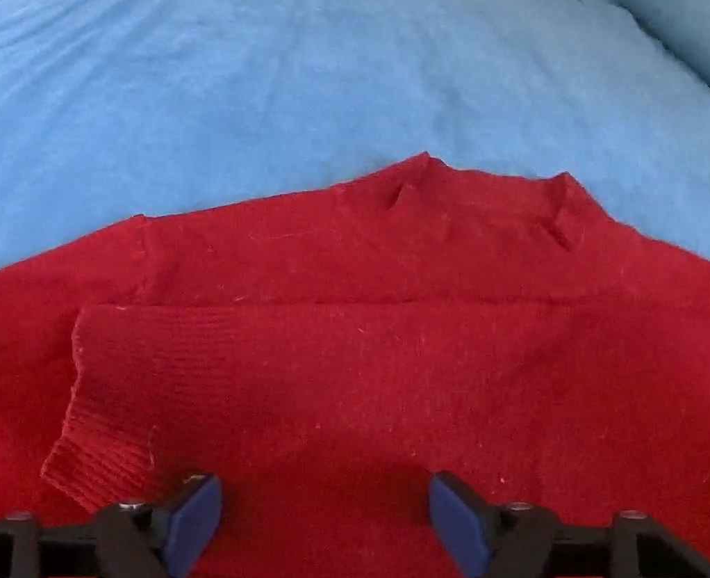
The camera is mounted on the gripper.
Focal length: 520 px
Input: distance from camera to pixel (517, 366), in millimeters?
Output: 175 mm.
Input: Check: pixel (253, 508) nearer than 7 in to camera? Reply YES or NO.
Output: YES.
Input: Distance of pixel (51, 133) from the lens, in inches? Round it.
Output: 10 in.
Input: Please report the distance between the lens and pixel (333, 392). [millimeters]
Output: 155 mm.
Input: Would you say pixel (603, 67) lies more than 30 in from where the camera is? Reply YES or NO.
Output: NO.
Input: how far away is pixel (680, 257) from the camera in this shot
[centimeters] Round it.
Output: 26 cm.
